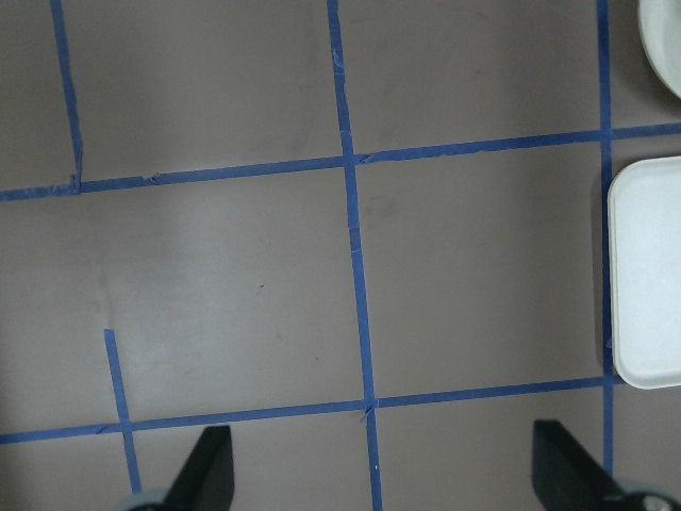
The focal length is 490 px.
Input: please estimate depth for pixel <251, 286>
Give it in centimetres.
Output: 48 centimetres
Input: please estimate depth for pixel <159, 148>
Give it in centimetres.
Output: 45 centimetres
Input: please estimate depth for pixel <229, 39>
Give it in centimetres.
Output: 44 centimetres
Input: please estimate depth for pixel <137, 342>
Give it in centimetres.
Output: 48 centimetres
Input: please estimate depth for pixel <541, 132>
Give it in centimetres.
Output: 45 centimetres
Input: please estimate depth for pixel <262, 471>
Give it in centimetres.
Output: 51 centimetres
